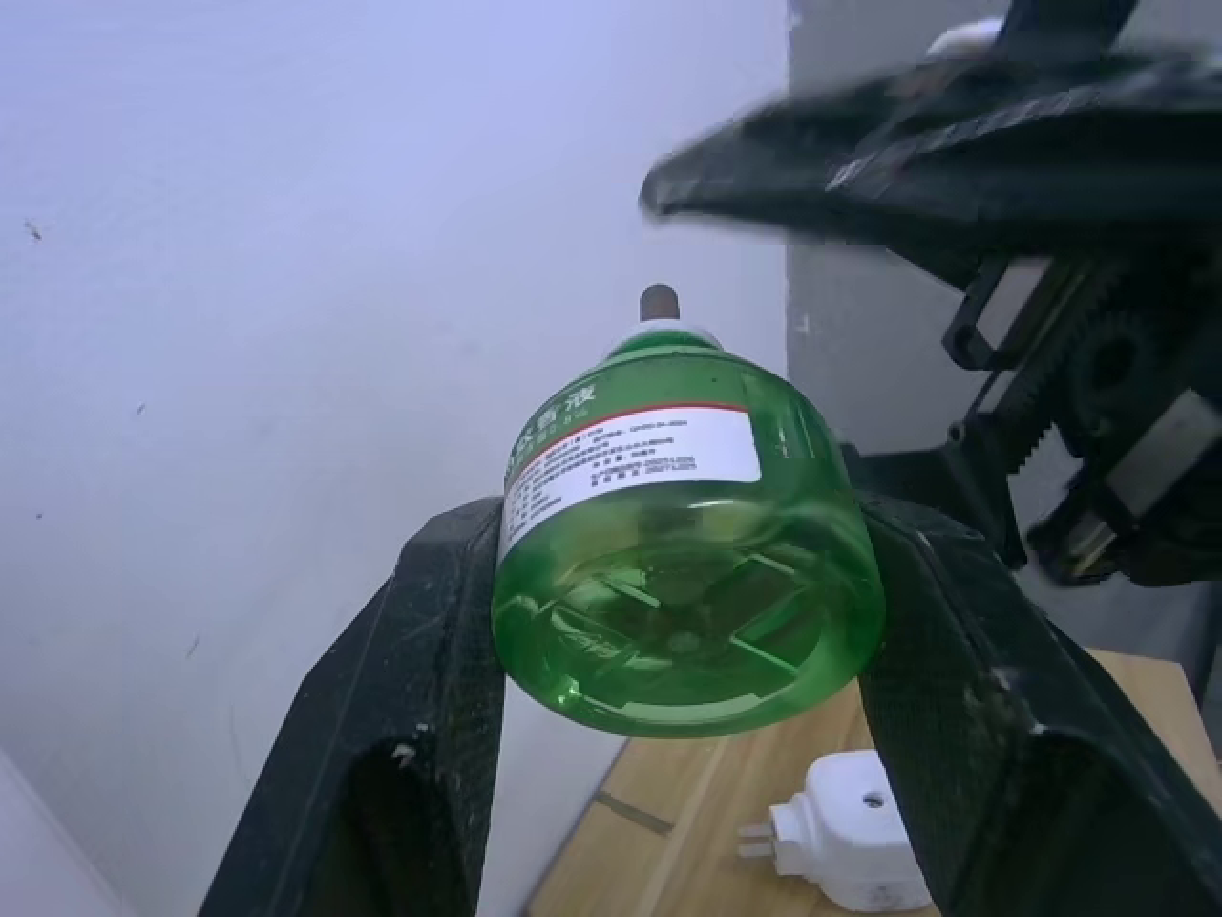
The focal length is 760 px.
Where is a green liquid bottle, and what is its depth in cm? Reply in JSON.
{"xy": [684, 554], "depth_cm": 7.0}
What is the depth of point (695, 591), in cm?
7.4
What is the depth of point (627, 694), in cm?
8.4
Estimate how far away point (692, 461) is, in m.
0.07
